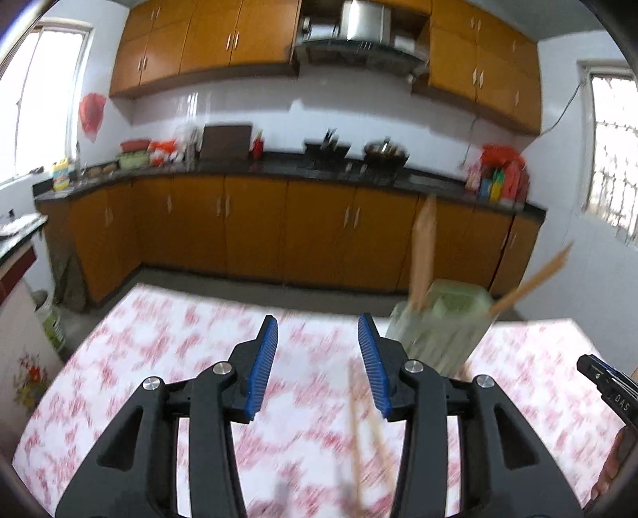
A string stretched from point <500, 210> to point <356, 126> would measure 119 cm.
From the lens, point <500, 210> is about 130 cm away.
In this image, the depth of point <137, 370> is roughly 26 cm.
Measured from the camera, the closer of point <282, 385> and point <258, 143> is point <282, 385>.
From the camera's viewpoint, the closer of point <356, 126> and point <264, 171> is point <264, 171>.
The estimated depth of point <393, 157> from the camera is 139 cm.
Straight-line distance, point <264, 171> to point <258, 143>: 54 cm.
